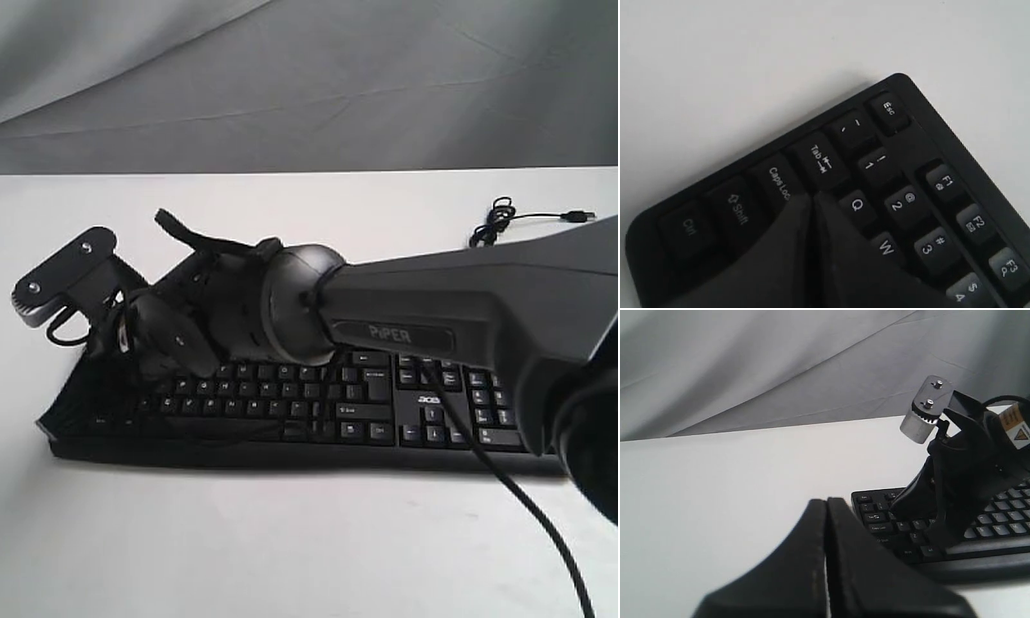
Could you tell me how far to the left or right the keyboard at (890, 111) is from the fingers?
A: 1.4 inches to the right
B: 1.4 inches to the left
A

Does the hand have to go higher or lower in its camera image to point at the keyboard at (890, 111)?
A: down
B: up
B

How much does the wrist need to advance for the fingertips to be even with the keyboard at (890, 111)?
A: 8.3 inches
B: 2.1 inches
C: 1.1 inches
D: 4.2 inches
B

